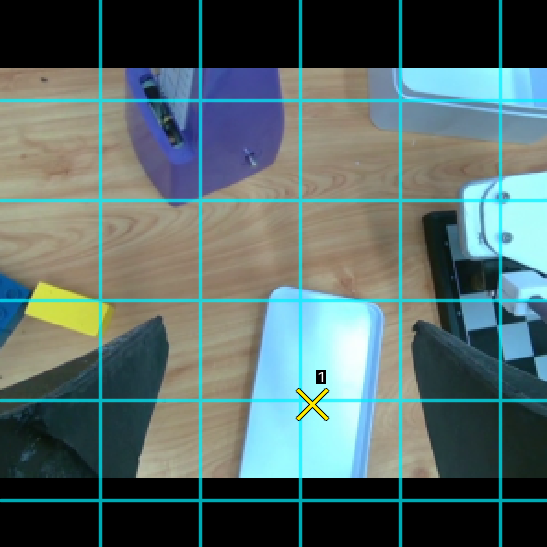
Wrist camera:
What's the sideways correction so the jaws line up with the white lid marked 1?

Best guess: 16 millimeters right.

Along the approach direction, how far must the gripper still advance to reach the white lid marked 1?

About 60 millimeters, forward only.

